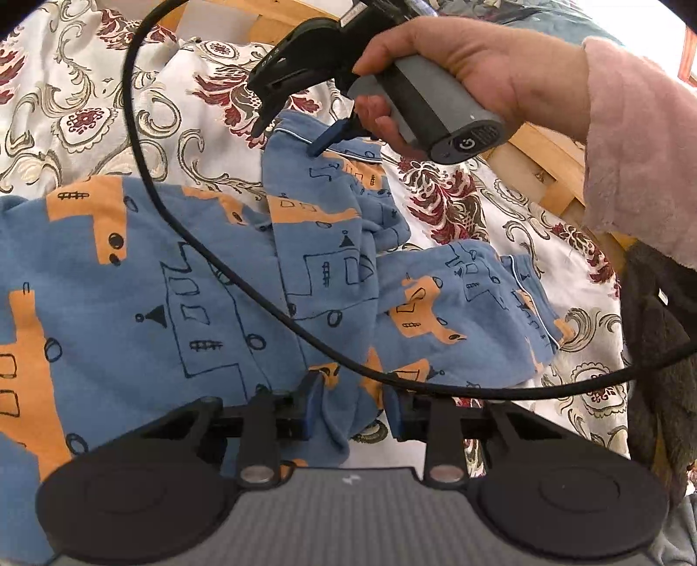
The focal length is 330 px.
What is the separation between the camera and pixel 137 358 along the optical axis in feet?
0.352

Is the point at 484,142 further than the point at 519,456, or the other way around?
the point at 484,142

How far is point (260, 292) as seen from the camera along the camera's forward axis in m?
0.163

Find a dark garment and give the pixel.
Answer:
[657,331]

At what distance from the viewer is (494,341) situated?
241 mm

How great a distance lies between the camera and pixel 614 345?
273mm

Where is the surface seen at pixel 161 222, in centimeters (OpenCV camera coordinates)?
(-10.2, -3.9, 15.0)

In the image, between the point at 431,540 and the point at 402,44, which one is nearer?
the point at 431,540

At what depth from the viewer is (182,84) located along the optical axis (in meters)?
0.244

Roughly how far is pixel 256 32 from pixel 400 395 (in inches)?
24.38

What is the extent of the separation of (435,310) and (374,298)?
6.4 centimetres

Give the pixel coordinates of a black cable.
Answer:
(243, 279)

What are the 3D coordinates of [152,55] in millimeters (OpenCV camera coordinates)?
(-251, -304, 264)

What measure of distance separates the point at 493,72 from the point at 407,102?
0.053m

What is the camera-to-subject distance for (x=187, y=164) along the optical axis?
0.221 metres

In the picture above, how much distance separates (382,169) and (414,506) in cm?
35.9

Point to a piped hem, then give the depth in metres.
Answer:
[353, 154], 0.341 metres

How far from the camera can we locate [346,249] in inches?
8.32

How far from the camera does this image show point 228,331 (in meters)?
0.141

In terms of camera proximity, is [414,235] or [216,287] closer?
[216,287]

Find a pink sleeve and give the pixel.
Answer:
(639, 129)
